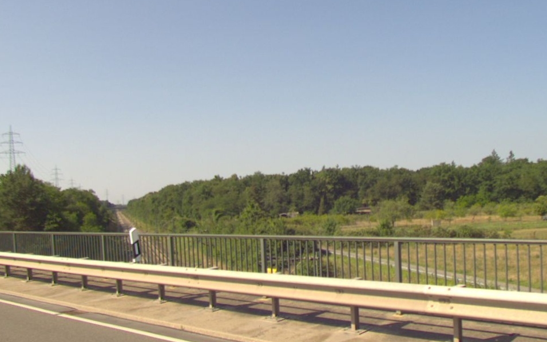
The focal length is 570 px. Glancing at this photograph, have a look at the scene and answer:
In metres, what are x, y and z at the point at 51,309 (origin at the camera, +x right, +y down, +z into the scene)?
(-4.16, 2.53, 10.69)

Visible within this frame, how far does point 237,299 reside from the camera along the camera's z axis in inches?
302

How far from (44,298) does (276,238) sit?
6416 cm

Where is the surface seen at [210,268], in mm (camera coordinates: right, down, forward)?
(-1109, 1669, 9962)

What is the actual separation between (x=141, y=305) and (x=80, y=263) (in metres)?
3.51

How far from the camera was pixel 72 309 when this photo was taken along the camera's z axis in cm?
1051

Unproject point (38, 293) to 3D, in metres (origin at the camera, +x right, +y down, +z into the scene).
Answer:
(-5.31, 2.70, 12.91)

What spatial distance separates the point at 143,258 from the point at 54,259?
4049 millimetres

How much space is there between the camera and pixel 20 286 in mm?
14289

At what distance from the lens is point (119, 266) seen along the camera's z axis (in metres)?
12.0

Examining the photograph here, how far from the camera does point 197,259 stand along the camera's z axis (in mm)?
10231

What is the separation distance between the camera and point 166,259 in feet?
35.6

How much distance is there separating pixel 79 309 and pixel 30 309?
1173 mm

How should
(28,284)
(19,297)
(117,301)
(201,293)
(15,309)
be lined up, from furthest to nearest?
(28,284) > (19,297) > (15,309) > (117,301) > (201,293)

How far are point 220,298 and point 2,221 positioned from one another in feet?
242

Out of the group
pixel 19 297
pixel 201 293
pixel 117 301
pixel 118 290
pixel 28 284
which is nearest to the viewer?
pixel 201 293

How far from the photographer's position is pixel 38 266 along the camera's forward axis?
42.6ft

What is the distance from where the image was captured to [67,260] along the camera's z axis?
13883 millimetres

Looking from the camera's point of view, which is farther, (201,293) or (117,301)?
(117,301)

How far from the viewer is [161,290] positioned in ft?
29.3

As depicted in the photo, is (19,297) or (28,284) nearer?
(19,297)

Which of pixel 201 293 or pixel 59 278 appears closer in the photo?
pixel 201 293

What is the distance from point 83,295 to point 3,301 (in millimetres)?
1790
